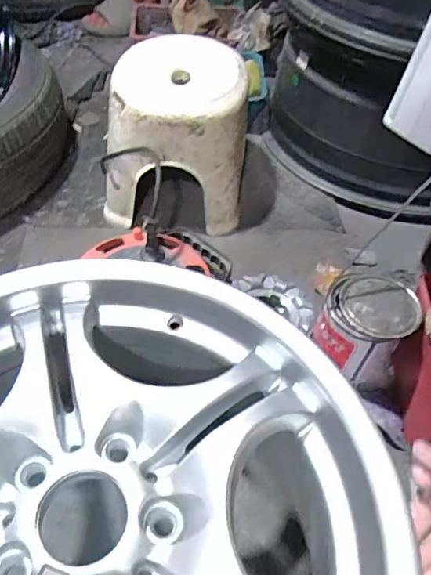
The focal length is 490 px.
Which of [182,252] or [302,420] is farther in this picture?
[182,252]

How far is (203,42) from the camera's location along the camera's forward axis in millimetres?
822

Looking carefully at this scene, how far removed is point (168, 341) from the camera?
1.693ft

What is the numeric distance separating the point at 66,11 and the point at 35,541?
4.329 feet

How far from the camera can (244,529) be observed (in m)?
0.563

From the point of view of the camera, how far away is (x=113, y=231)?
851 millimetres

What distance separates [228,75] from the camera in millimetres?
754

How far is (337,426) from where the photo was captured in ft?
1.374

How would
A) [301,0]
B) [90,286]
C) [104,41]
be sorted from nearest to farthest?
[90,286] < [301,0] < [104,41]

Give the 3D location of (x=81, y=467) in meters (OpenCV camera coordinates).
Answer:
(-0.107, 0.143, 0.390)

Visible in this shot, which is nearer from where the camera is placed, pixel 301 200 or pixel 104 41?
pixel 301 200

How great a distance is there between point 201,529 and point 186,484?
0.111 feet

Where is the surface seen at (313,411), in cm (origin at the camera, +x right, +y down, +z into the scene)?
(8.6, 10.9, 43.9)

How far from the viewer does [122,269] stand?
492 mm

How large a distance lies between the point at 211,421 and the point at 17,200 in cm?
58.2

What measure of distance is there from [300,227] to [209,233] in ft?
0.540

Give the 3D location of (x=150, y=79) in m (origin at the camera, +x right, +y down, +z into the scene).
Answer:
(-0.104, -0.333, 0.762)

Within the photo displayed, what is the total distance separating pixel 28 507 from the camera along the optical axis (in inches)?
14.47

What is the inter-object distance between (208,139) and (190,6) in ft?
2.162

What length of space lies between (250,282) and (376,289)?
18.5cm

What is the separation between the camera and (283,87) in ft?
3.125

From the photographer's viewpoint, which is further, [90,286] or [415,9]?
[415,9]

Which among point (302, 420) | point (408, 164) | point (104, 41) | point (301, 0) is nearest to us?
point (302, 420)
